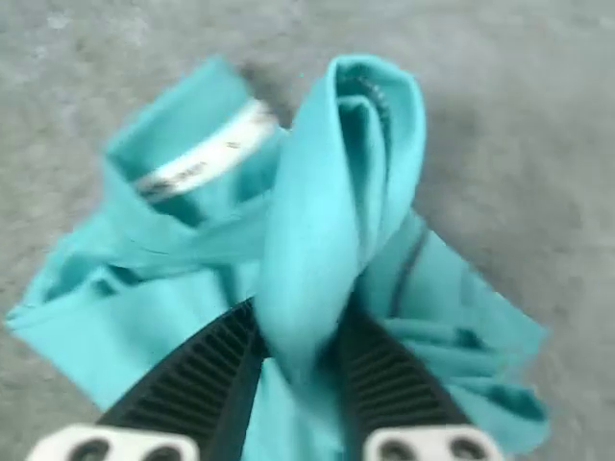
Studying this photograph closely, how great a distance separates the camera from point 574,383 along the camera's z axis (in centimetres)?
19.6

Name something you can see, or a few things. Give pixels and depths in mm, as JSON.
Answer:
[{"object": "teal shirt", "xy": [174, 289], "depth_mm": 159}]

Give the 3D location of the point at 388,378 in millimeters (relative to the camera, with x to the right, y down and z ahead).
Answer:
(15, 32, 93)

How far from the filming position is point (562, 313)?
192 millimetres

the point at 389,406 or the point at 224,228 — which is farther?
the point at 224,228

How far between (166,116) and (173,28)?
0.04 metres

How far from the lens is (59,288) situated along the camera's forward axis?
0.16m

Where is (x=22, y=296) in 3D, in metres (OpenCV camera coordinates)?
(-0.116, 0.026, 0.171)

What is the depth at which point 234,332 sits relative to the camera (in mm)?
109

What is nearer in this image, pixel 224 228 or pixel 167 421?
pixel 167 421

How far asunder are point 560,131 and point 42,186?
212 mm

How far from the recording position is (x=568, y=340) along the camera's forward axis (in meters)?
0.19

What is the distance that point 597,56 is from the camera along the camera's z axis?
0.18 meters

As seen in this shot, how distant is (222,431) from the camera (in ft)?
0.27

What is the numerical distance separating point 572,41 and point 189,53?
0.518 feet

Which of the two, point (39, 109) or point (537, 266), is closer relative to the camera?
point (39, 109)

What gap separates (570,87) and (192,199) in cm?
16.2

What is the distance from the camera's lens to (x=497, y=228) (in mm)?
186
